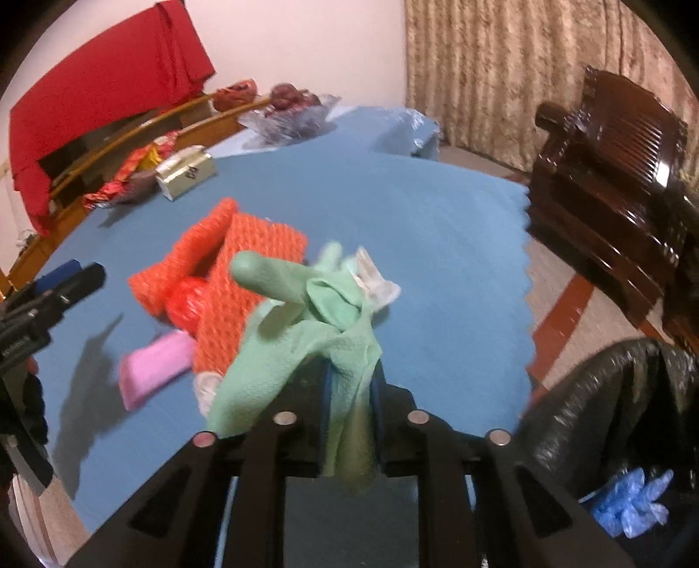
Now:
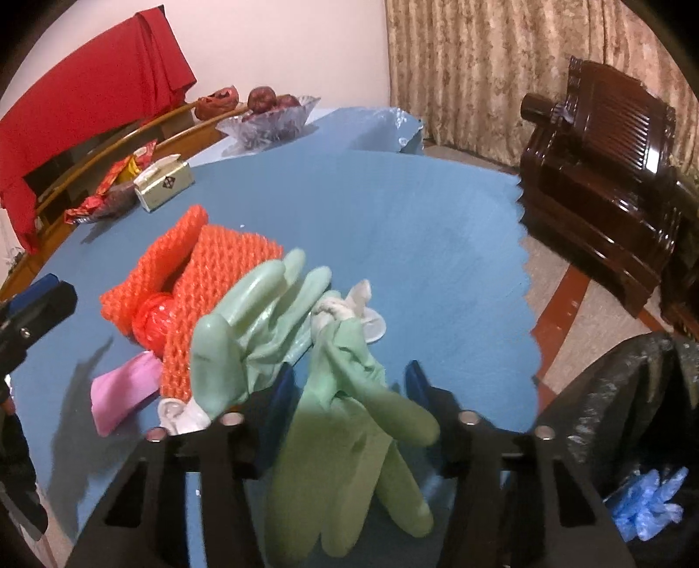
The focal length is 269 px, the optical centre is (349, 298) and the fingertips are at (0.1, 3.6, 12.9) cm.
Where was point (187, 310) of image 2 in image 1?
[222, 293]
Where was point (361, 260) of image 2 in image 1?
[379, 255]
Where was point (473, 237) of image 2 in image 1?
[483, 242]
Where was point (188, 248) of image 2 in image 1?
[219, 236]
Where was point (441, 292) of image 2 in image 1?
[451, 289]
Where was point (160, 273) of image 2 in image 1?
[193, 259]
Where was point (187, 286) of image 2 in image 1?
[221, 271]
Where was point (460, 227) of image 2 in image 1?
[471, 232]
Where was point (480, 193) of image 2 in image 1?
[491, 201]
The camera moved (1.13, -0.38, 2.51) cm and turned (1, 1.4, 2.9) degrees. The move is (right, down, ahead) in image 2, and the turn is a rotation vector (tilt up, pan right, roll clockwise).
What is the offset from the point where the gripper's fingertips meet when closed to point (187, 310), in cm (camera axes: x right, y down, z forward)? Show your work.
Same point in image 1: (222, 293)
Lens distortion: too large to triangulate
Depth by eye ≈ 15.0 cm
Right of the camera ≈ -10.4 cm
Down from the camera ≈ 0.8 cm
From the fingertips = (right, down, depth) − fingertips = (-10.4, 0.8, 15.0) − (0.1, 3.6, 12.9) = (-10.5, -2.8, 2.1) cm
Would closing now pinch that exact spot? no
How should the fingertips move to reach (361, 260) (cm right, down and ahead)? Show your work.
Same point in image 1: (379, 255)
Lens distortion: too large to triangulate
Depth by eye ≈ 22.0 cm
Right of the camera = (x − centre x) × depth ÷ focal length = (361 − 349) × 22.0 ÷ 269 = 1.0 cm
Down from the camera = (y − centre y) × depth ÷ focal length = (260 − 298) × 22.0 ÷ 269 = -3.1 cm
From the fingertips = (right, down, depth) − fingertips = (1.0, -3.1, 22.0) − (0.1, 3.6, 12.9) = (0.9, -6.7, 9.1) cm
Would closing now pinch that exact spot? no
